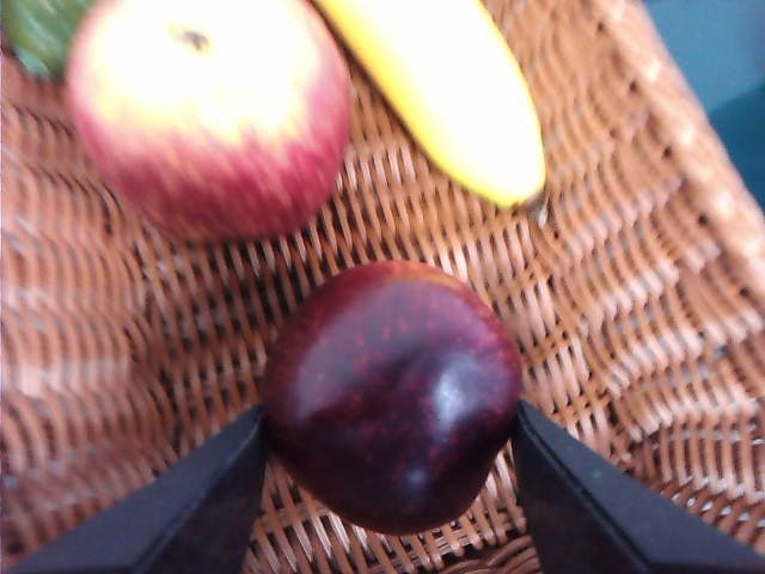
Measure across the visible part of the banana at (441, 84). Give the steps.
Physical size ≈ 3.9 cm
Opposite edges: (399, 116), (503, 39)
Apparent size = √((503 − 399)² + (116 − 39)²) = 129 px
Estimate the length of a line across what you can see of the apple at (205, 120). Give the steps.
Physical size ≈ 6.6 cm
Opposite edges: (73, 120), (349, 120)
Apparent size = 349 − 73 = 276 px
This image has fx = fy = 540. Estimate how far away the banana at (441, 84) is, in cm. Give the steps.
Distance from the camera = focal length × physical size / apparent size = 540 × 3.9 / 129 = 16.3 cm
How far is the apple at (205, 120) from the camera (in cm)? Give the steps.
Distance from the camera = focal length × physical size / apparent size = 540 × 6.6 / 276 = 12.9 cm
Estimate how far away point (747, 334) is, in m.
0.14
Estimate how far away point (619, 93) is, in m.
0.15
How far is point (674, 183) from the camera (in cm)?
14.3
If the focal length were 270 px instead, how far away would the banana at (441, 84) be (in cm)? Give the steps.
Distance from the camera = focal length × physical size / apparent size = 270 × 3.9 / 129 = 8.2 cm
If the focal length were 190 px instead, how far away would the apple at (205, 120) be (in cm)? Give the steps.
Distance from the camera = focal length × physical size / apparent size = 190 × 6.6 / 276 = 4.5 cm
